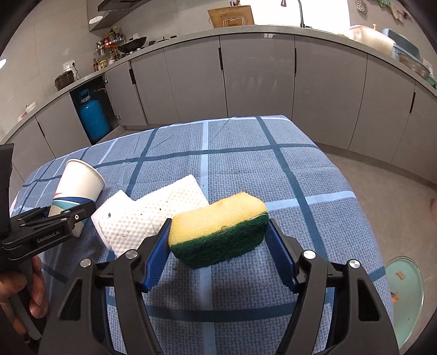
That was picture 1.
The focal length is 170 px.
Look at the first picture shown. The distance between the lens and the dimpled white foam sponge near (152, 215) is 13.4 centimeters.
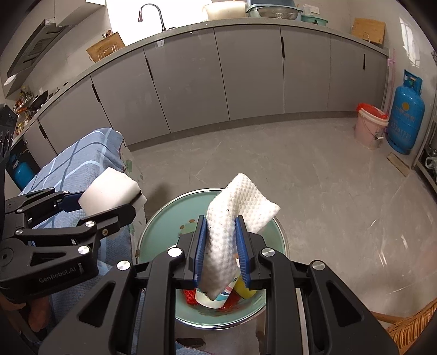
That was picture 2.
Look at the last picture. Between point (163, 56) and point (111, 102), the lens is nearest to point (163, 56).
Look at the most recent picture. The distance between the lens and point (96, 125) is 98.2 centimeters.
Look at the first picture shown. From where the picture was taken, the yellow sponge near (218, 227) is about 9.9 centimeters away.
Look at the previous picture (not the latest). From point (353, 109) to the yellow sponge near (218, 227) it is 105.8 centimeters.
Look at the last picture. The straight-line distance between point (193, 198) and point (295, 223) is 50.0 centimeters.
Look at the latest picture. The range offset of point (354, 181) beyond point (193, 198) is 39.6 centimeters.
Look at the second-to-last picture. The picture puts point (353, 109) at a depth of 67.6 centimeters.
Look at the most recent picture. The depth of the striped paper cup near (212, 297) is 9.0 centimeters.
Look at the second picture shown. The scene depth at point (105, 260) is 15.1 centimeters.
